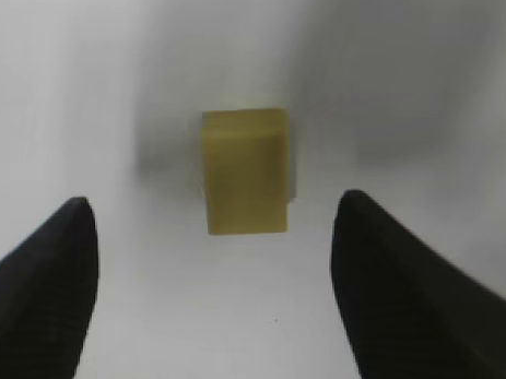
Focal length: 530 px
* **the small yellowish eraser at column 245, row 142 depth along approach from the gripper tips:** 0.013 m
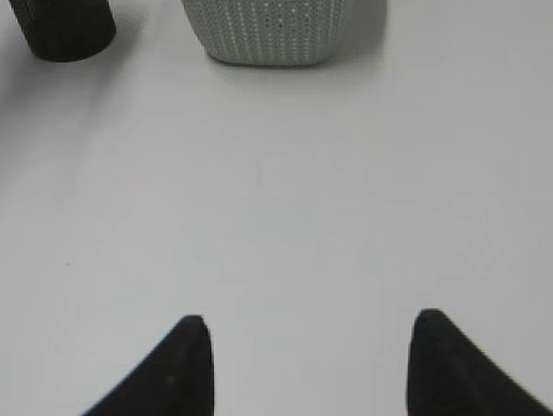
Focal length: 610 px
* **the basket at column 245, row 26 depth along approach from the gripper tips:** 0.413 m
